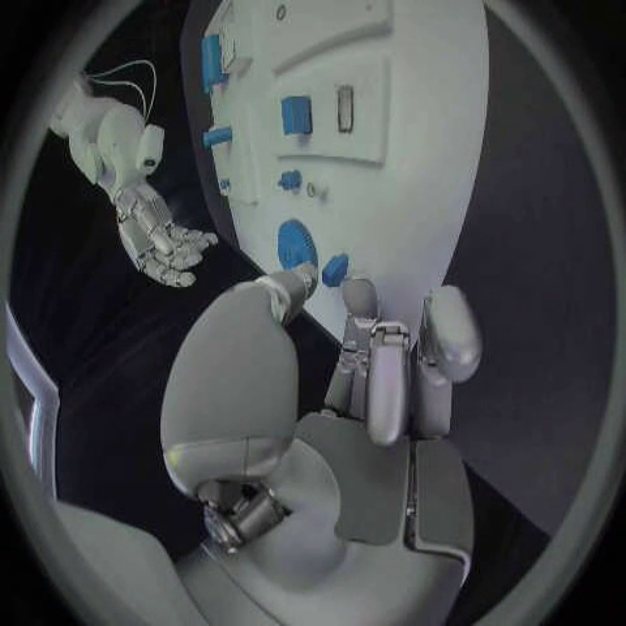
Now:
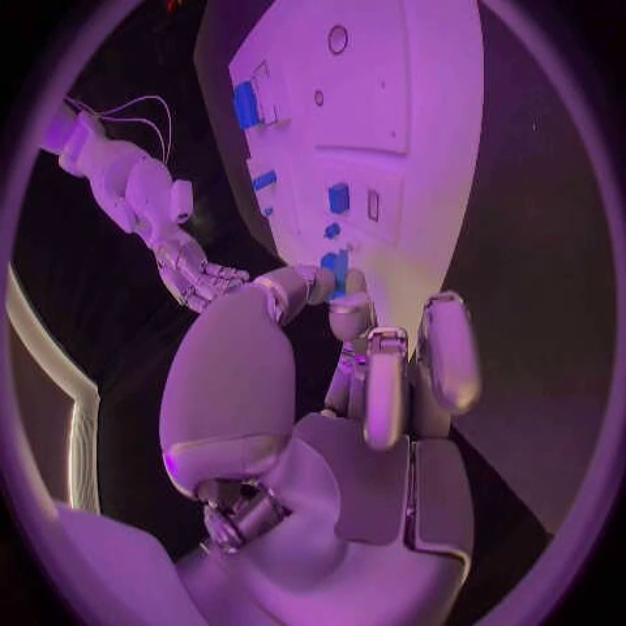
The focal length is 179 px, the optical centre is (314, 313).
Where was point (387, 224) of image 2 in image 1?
[368, 131]
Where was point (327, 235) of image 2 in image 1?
[285, 184]
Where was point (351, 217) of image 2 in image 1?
[315, 144]
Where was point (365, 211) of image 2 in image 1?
[334, 124]
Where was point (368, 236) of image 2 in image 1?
[338, 169]
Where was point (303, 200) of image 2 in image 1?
[259, 151]
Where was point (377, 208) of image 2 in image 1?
[351, 111]
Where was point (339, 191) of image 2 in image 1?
[297, 100]
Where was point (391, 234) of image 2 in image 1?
[372, 147]
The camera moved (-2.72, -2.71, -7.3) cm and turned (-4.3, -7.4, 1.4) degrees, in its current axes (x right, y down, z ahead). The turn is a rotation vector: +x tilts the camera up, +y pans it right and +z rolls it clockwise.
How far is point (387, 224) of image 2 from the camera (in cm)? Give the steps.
Same point in image 1: (368, 131)
Lens distortion: too large to triangulate
Estimated depth ≈ 14.3 cm
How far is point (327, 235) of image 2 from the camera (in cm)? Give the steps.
Same point in image 1: (285, 184)
Lens distortion: too large to triangulate
Estimated depth ≈ 21.3 cm
